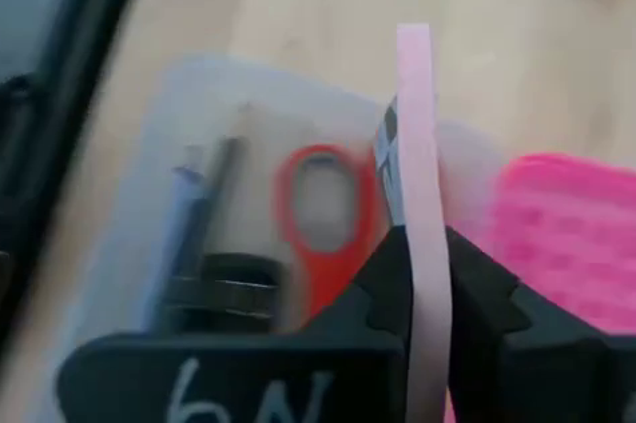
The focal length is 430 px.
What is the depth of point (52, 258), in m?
0.18
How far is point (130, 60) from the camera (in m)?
0.19
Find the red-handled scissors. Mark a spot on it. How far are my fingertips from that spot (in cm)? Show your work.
Where the fingertips would meet: pixel (418, 258), depth: about 10.9 cm
Red-handled scissors: pixel (332, 254), depth: about 18.0 cm
Ahead = object depth - fingertip depth = 18.0 - 10.9 = 7.1 cm
Right of the fingertips: about -2.9 cm
Down from the fingertips: about 1.0 cm
Total distance = sqrt(ahead^2 + right^2 + down^2) = sqrt(7.1^2 + (-2.9)^2 + 1.0^2) = 7.7 cm
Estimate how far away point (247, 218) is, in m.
0.18
